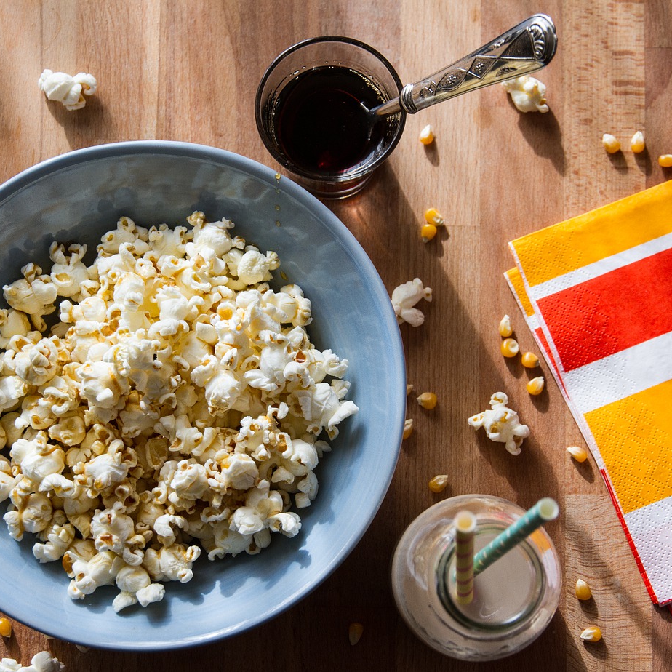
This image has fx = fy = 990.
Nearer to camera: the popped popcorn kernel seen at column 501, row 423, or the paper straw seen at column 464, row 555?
the paper straw
